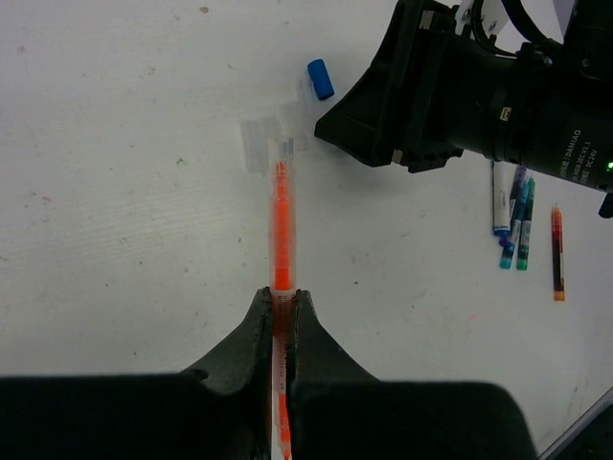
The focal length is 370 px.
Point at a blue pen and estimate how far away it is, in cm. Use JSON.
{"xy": [520, 206], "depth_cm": 43.0}
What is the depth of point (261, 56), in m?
0.306
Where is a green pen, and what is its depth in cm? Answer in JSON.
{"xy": [527, 225], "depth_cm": 43.2}
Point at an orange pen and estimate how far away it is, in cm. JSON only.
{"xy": [282, 149], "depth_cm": 30.4}
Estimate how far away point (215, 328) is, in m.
0.262
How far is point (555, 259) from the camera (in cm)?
45.9
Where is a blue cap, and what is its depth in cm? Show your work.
Location: (318, 72)
Endpoints: (314, 60), (327, 98)
Size in the image = sqrt((327 - 314)**2 + (98 - 60)**2) = 40 px
Physical size ~ 3.4 cm
Distance = focal length * physical size / size in the image = 370 * 3.4 / 40 = 31.4 cm
